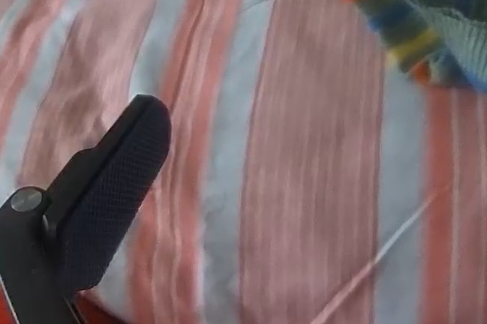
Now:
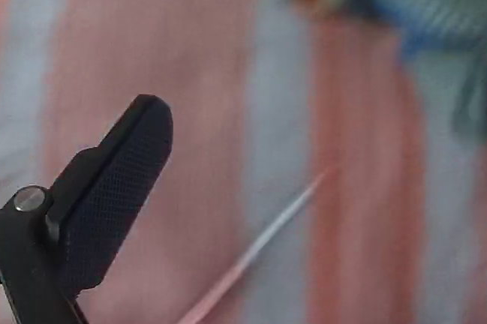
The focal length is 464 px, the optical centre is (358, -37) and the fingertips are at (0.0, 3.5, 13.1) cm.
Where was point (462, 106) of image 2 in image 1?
out of view
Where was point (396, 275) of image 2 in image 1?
out of view
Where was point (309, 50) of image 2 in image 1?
[425, 111]
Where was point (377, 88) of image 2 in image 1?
[476, 131]
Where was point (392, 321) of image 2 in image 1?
out of view
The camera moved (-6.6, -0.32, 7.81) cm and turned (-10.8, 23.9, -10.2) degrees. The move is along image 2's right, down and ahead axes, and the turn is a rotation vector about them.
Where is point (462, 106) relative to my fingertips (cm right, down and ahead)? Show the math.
In image 1: out of view, so can't triangulate
Depth by eye ~ 20.6 cm
Right of the camera ~ 4.9 cm
Down from the camera ~ 6.7 cm
From the fingertips = (right, down, depth) - fingertips = (4.9, 6.7, 20.6) - (0.0, 3.5, 13.1) = (4.9, 3.2, 7.5) cm
Between the fingers? no
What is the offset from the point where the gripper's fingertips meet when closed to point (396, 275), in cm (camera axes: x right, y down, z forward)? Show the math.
In image 1: out of view, so can't triangulate
Depth by eye ~ 16.5 cm
Right of the camera ~ 1.6 cm
Down from the camera ~ 13.4 cm
From the fingertips = (right, down, depth) - fingertips = (1.6, 13.4, 16.5) - (0.0, 3.5, 13.1) = (1.6, 9.9, 3.4) cm
Between the fingers? no
